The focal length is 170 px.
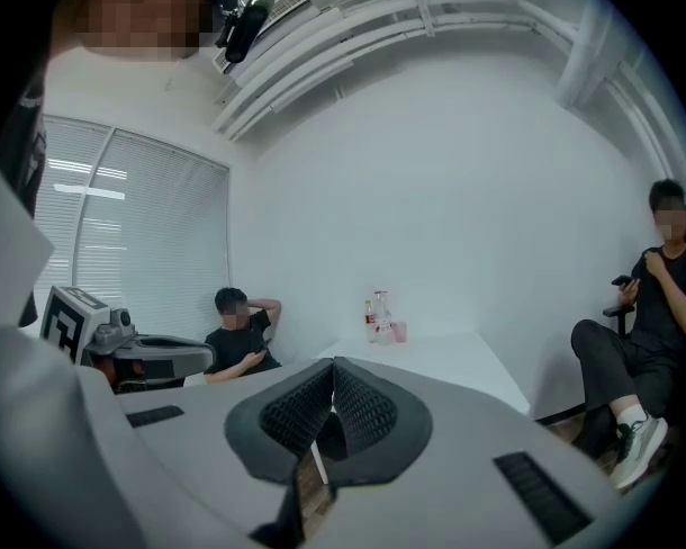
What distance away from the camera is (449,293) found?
2.700 ft

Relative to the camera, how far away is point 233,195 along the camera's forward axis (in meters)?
1.369

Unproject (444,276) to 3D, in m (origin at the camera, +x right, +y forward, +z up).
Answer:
(0.541, 0.834, -0.009)

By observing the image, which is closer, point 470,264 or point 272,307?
point 470,264

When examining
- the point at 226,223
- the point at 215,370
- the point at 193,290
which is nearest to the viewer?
the point at 215,370

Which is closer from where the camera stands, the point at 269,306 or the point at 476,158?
the point at 476,158

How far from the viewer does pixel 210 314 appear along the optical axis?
43.73 inches

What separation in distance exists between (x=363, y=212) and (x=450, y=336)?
87.1cm

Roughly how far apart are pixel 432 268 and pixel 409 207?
0.365 meters

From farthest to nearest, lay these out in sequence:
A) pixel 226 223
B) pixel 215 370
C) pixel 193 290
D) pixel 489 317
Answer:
pixel 226 223 → pixel 193 290 → pixel 215 370 → pixel 489 317

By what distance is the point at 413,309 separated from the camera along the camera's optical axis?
2.968 ft

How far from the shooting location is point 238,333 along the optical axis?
3.391ft

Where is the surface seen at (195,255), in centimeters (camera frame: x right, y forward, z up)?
(-115.5, 106.0, 14.7)

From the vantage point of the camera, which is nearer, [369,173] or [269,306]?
[369,173]

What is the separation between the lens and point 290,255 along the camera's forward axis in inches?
50.29

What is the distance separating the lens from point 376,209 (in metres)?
0.991

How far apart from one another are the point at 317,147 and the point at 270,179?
0.555 m

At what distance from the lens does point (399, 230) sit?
36.76 inches

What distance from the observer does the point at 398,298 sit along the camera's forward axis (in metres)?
0.940

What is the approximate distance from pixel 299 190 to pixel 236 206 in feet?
2.256

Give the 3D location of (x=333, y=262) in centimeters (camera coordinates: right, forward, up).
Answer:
(-6.3, 111.7, 7.8)

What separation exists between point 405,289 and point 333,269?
0.472 m

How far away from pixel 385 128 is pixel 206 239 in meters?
1.606
